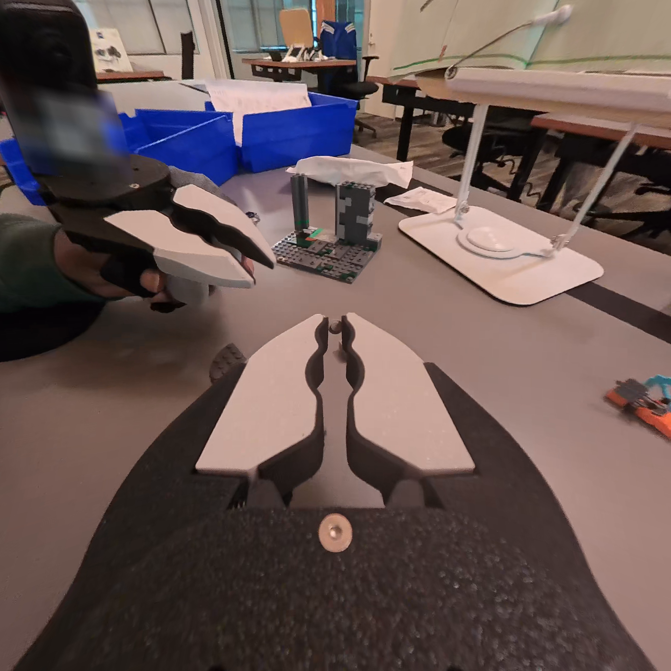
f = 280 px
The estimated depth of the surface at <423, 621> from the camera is 4.0 cm.
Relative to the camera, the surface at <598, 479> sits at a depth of 17.8 cm.
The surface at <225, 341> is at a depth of 26.2 cm.
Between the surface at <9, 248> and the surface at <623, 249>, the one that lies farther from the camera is the surface at <623, 249>.
